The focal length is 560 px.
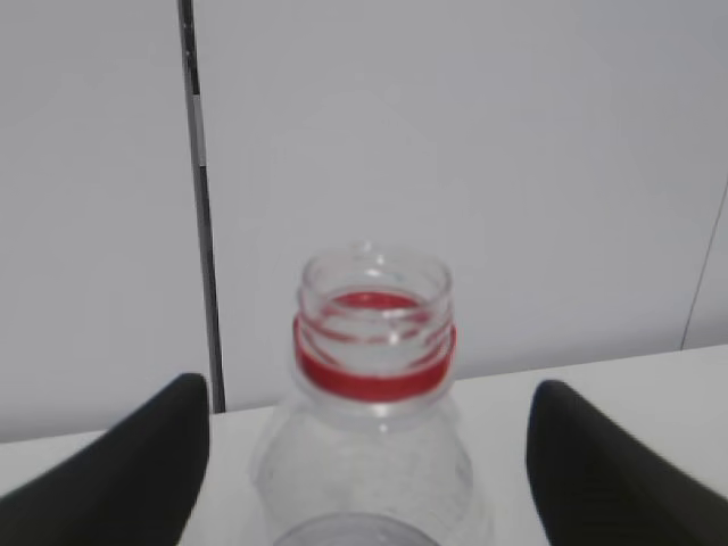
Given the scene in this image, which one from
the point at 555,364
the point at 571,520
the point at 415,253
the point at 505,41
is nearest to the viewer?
the point at 571,520

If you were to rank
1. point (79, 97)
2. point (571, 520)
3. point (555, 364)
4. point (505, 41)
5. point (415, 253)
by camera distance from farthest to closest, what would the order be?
point (555, 364) → point (415, 253) → point (505, 41) → point (79, 97) → point (571, 520)

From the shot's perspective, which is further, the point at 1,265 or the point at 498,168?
the point at 498,168

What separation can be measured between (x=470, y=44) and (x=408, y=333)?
203 millimetres

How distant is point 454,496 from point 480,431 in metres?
0.06

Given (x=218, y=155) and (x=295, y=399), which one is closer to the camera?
(x=218, y=155)

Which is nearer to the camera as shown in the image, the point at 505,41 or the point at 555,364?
the point at 505,41

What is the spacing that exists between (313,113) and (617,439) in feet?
0.91

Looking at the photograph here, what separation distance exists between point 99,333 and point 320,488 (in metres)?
0.17

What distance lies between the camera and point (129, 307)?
1.166 ft

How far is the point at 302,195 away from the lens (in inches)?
13.81

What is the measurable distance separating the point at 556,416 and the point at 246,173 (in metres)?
0.27

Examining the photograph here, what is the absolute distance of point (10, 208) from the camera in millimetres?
317

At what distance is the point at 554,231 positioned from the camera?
41.6cm

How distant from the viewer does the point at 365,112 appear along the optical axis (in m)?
0.34

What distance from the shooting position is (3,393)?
1.183 ft

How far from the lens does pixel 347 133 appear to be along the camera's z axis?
0.34 meters

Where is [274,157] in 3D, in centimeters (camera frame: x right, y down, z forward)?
(-5.4, -5.8, 33.7)

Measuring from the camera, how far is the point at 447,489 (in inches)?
12.91

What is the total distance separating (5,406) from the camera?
36.4 cm

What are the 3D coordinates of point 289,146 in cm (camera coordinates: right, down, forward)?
(-4.5, -6.5, 33.6)

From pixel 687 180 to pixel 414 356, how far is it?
24.6 centimetres

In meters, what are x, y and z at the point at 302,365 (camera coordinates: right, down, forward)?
(-0.044, 0.080, 0.399)
